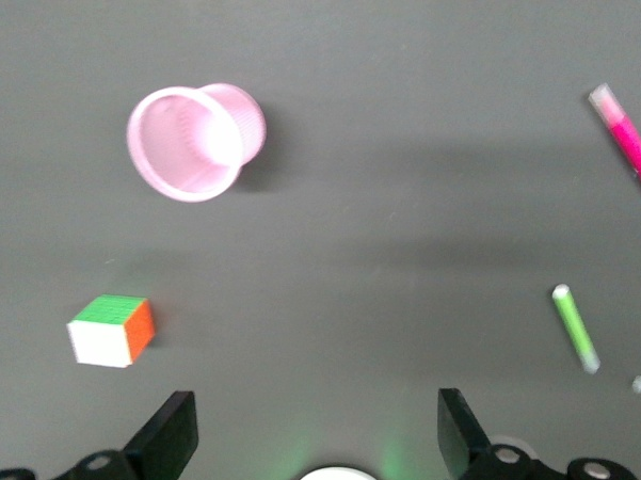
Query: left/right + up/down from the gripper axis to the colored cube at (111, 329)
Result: 0.260 meters to the left, 0.044 meters down
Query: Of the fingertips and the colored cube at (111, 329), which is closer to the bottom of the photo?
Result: the fingertips
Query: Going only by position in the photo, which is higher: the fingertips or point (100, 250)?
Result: point (100, 250)
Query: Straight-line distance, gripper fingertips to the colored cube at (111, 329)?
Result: roughly 0.406 meters
